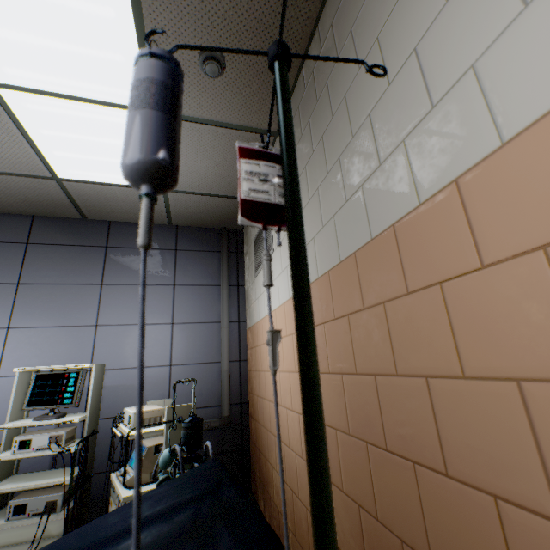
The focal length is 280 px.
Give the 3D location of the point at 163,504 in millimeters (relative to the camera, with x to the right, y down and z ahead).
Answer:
(-407, 837, 1005)

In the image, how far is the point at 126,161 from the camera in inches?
9.9

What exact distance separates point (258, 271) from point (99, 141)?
5.99 feet

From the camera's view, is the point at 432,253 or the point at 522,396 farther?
the point at 432,253

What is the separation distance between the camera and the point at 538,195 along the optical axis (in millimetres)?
554

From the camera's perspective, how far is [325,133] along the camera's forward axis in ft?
4.92

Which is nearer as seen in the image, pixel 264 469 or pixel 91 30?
pixel 91 30

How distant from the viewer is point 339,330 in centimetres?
130

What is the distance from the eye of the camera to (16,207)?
314cm

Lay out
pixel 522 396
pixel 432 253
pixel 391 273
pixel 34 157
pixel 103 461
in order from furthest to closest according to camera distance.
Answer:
1. pixel 103 461
2. pixel 34 157
3. pixel 391 273
4. pixel 432 253
5. pixel 522 396

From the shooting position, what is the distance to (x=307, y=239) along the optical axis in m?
1.70

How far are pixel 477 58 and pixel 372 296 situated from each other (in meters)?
0.74

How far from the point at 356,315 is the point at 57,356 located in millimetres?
3284

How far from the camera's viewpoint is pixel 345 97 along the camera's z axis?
4.28ft

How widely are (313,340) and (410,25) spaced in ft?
3.88

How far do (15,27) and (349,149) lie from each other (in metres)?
1.99

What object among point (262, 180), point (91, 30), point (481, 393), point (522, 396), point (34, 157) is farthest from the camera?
point (34, 157)

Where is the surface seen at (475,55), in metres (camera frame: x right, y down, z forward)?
(0.50, -0.55, 0.69)

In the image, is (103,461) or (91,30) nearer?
(91,30)

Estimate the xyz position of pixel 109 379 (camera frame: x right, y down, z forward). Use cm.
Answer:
(-181, 114, 301)

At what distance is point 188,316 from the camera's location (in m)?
3.43

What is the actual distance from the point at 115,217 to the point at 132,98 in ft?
12.3

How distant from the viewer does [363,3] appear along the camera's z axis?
118 centimetres
